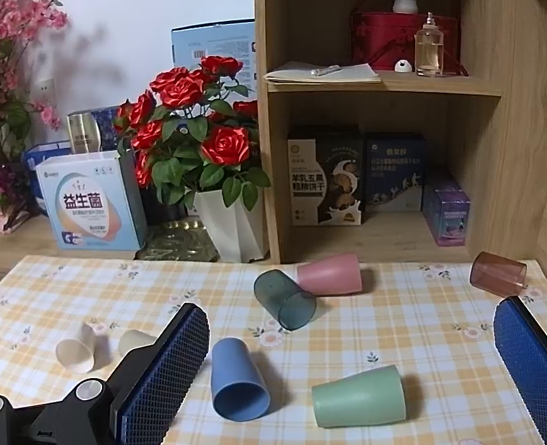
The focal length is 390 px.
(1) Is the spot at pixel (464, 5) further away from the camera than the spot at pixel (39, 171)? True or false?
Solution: False
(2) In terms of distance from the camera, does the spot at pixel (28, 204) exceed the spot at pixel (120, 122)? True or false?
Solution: True
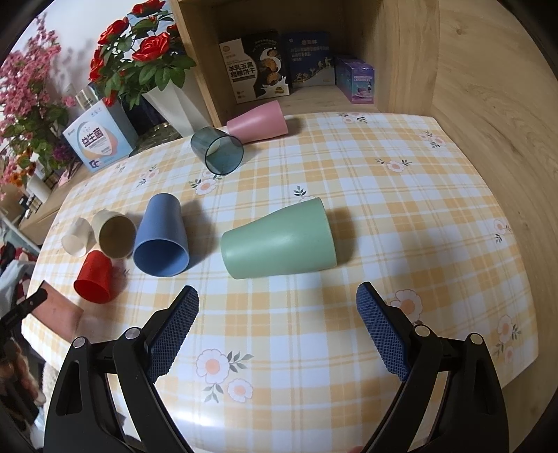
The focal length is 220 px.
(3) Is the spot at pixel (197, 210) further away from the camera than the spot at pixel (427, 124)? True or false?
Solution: False
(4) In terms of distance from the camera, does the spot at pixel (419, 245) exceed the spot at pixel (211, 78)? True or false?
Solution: False
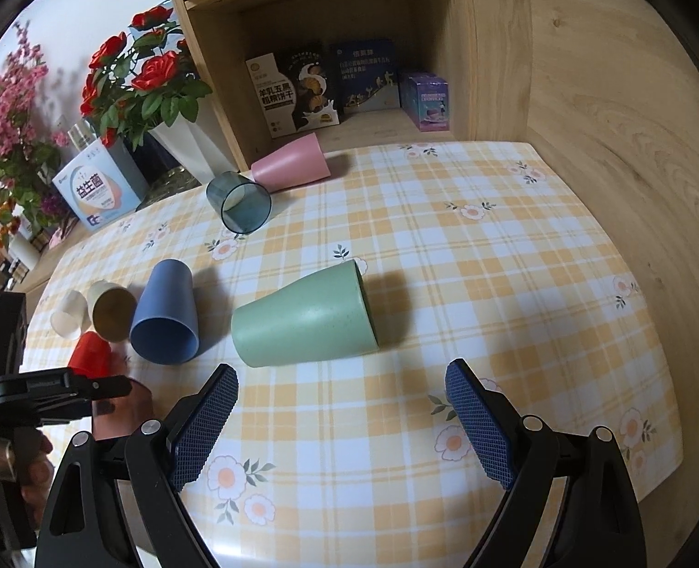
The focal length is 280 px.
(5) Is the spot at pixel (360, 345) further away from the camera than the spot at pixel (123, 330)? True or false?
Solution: False
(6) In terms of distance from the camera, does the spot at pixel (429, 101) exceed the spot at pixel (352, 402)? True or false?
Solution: True
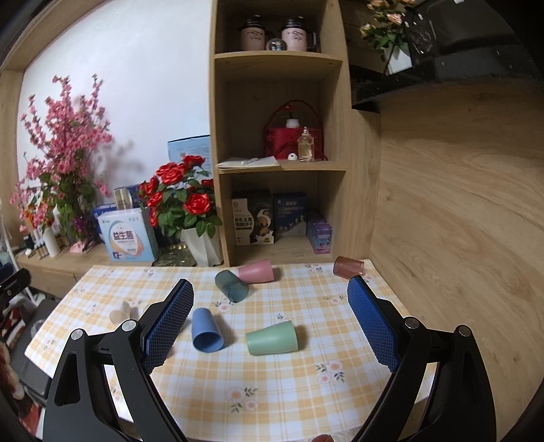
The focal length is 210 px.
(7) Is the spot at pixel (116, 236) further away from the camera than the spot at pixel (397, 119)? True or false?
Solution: True
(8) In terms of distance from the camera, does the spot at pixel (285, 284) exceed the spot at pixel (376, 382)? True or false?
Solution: True
